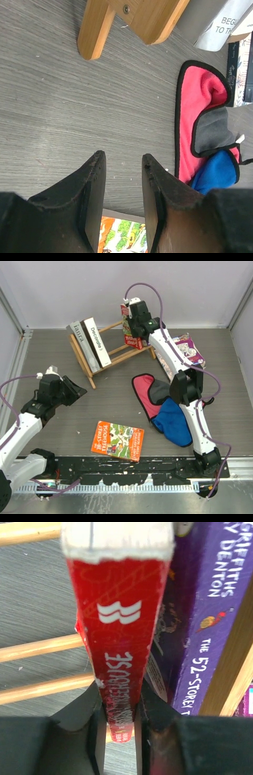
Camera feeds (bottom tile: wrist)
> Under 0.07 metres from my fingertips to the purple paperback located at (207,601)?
No
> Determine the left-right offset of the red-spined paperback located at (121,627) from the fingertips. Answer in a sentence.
The sideways correction needed to align the end effector with the red-spined paperback located at (121,627) is 0.002 metres to the right.
